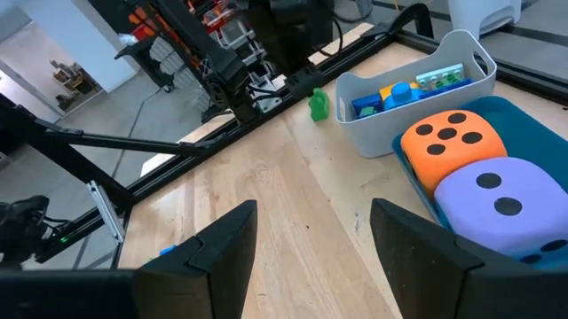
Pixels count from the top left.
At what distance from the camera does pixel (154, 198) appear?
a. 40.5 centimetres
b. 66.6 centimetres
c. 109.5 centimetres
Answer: b
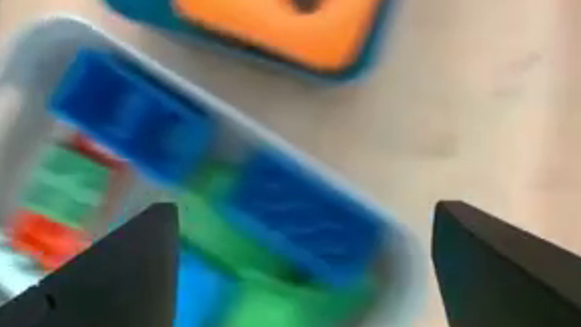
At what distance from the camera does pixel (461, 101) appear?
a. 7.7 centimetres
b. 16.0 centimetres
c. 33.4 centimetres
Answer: c
